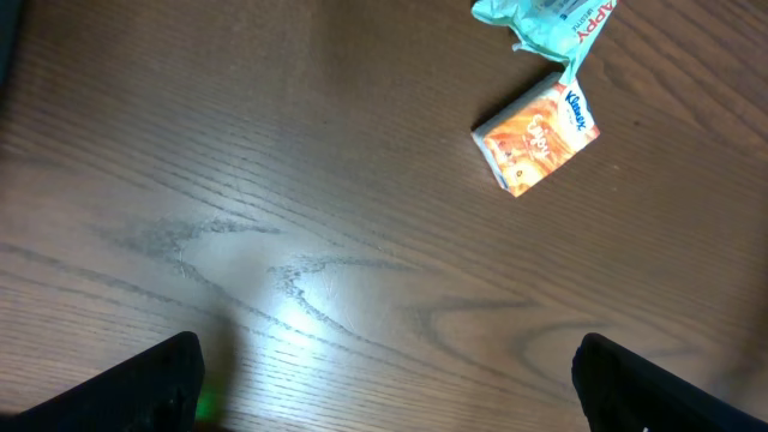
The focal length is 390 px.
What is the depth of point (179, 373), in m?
0.086
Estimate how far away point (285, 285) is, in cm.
29.3
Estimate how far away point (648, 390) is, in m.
0.069
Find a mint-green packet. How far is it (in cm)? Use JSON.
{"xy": [556, 25], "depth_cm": 23.0}
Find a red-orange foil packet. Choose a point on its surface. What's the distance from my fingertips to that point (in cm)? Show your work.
Where the fingertips would meet: pixel (382, 354), depth ~ 9.5 cm
Red-orange foil packet: pixel (543, 127), depth ~ 25.7 cm
Forward = object depth - fingertip depth = 25.7 - 9.5 = 16.2 cm
Right of the fingertips ~ 10.4 cm
Down from the fingertips ~ -9.3 cm
Distance = sqrt(forward**2 + right**2 + down**2) = sqrt(16.2**2 + 10.4**2 + (-9.3)**2) = 21.4 cm
